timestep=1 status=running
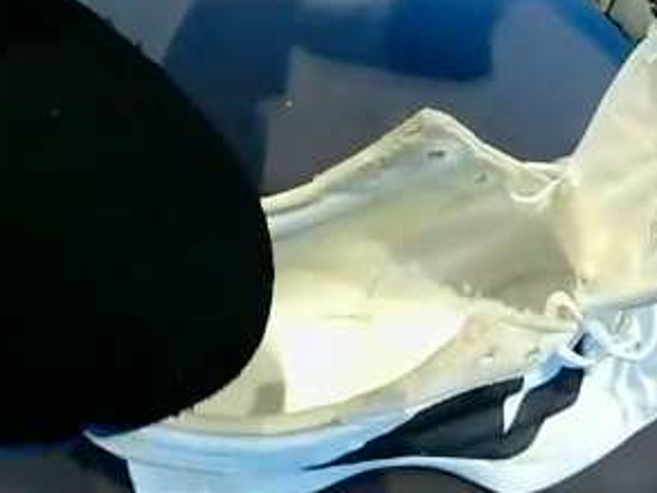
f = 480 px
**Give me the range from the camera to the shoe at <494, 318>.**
10.0 centimetres or so.

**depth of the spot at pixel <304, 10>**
It's roughly 39.6 centimetres from the lens.

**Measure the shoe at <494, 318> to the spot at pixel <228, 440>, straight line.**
The distance is about 7.0 centimetres.

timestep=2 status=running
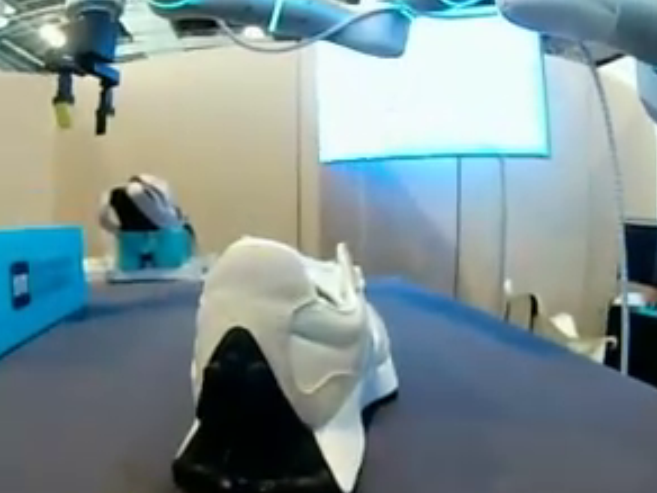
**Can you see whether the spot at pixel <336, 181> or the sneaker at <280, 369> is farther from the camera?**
It's the spot at pixel <336, 181>.

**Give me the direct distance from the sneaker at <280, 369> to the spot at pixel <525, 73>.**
Roughly 184.2 centimetres in a straight line.

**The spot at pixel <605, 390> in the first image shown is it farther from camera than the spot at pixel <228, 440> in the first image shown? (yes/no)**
yes

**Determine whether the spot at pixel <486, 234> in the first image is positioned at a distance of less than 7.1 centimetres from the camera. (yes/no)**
no

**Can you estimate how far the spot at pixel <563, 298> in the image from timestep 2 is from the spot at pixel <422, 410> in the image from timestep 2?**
233.6 centimetres

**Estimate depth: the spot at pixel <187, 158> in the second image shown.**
Roughly 248.5 centimetres.

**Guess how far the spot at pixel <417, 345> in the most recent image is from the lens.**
51.2 centimetres or so.

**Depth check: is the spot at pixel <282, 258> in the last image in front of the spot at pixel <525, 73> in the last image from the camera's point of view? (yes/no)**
yes

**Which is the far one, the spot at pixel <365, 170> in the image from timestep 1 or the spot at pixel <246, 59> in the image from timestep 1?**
Farther: the spot at pixel <246, 59> in the image from timestep 1

